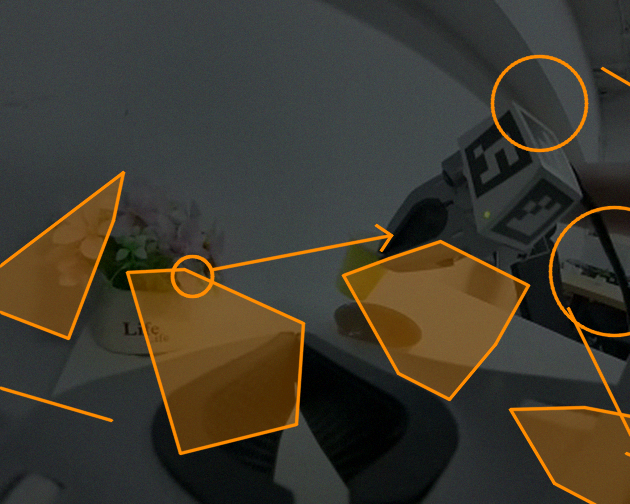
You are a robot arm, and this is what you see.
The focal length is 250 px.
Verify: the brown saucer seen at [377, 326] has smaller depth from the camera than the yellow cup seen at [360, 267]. Nope
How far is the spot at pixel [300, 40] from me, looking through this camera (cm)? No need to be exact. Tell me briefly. Roughly 33 cm.
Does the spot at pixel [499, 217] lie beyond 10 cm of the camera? Yep
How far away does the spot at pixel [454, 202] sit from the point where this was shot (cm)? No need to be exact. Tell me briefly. Roughly 22 cm from the viewpoint.
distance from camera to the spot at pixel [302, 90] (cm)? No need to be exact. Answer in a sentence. It's 37 cm away.
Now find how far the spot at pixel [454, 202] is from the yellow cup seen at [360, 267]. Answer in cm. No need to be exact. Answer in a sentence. I'd say 13 cm.
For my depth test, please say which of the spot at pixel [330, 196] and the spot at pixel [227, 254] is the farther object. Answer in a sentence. The spot at pixel [330, 196] is the farther one.
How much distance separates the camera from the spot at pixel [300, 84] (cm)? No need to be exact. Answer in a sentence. I'd say 36 cm.
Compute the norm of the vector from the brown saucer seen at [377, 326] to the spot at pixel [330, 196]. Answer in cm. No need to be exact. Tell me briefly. Best guess: 24 cm.
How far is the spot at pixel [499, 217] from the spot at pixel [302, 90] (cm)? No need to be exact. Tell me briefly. Somewhere around 36 cm.
